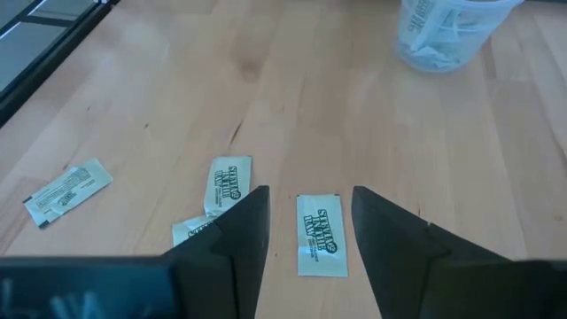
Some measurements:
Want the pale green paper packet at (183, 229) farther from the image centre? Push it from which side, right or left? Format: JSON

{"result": "right"}

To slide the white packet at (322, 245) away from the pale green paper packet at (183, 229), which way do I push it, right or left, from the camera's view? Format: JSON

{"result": "right"}

